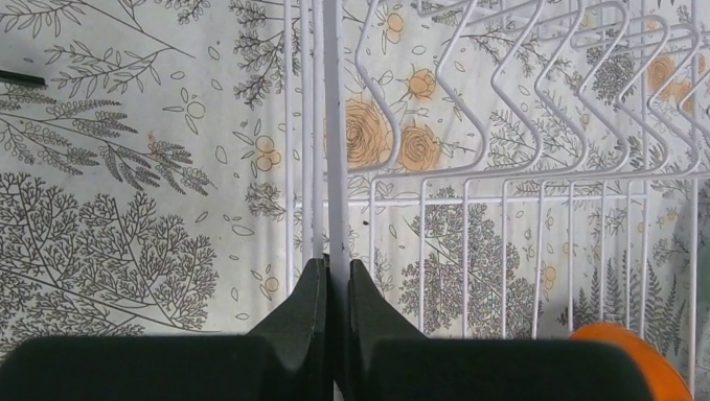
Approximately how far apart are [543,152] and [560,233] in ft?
0.197

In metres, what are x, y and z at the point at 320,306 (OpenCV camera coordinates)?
(-0.008, 0.023, 0.099)

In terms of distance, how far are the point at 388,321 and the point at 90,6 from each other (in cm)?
19.5

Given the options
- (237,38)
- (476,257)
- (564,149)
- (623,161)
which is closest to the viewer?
(237,38)

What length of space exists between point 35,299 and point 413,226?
192mm

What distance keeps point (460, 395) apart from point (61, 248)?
208 millimetres

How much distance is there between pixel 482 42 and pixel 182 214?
0.212m

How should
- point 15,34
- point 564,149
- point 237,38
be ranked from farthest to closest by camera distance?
1. point 564,149
2. point 237,38
3. point 15,34

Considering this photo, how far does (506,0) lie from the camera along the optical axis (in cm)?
30.0

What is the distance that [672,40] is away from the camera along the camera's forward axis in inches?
14.81

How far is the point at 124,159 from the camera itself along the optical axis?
0.659ft

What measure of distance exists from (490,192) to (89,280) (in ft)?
0.765

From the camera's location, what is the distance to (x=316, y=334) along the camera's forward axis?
0.083 metres

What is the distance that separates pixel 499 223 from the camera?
0.299m

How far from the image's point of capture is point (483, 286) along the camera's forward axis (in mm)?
294

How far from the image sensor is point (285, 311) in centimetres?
9.6

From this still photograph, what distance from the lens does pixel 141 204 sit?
204 mm

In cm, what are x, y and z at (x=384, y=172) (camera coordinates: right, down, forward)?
(1.7, -1.6, 25.9)

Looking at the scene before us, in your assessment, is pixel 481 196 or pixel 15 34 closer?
pixel 15 34

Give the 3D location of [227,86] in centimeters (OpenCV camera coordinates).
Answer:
(-6.3, -5.6, 22.1)

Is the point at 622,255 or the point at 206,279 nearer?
the point at 206,279

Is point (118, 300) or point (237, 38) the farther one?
point (237, 38)

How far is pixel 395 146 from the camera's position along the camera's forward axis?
10.25 inches
